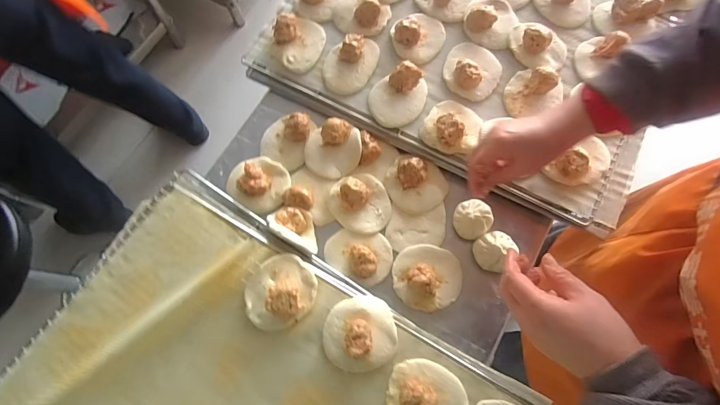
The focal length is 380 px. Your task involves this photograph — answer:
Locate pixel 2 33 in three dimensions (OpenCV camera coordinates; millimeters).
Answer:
(-692, -327, 741)

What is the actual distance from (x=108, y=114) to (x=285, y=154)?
140.9 cm

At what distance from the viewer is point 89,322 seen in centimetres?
48.8

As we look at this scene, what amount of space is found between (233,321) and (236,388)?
0.08 metres

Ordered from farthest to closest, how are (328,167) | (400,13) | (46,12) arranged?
(46,12), (400,13), (328,167)

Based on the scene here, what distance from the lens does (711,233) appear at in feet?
0.90

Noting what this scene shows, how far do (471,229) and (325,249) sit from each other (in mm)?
207

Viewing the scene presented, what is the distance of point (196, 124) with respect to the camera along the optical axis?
1.39m

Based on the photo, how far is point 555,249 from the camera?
754 mm

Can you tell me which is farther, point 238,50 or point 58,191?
point 238,50

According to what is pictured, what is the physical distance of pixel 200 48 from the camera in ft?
5.40

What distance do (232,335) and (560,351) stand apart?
37.2cm

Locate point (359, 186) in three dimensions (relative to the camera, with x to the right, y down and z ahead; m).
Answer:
(-0.001, -0.023, 0.552)

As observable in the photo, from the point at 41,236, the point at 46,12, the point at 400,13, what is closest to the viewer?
the point at 400,13

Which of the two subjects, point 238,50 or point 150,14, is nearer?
point 150,14

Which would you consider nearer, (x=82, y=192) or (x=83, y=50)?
(x=83, y=50)

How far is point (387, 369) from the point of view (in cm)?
46.4

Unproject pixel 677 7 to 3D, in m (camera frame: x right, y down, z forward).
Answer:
(0.526, -0.323, 0.634)

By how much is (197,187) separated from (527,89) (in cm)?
52.0

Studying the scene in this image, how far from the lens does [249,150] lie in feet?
1.97

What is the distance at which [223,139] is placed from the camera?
183.0 centimetres

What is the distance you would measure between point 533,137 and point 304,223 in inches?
12.41

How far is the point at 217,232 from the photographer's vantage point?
0.53 m
